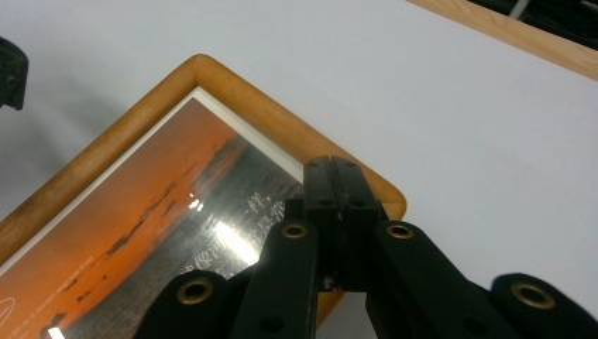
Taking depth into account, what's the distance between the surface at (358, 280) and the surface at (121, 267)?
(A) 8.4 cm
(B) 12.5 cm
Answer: A
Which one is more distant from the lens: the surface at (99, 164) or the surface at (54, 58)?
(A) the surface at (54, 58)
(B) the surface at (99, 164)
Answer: A
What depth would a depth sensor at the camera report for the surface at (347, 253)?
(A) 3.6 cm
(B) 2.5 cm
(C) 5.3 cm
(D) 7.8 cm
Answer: D
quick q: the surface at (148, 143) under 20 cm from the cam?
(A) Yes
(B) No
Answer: A
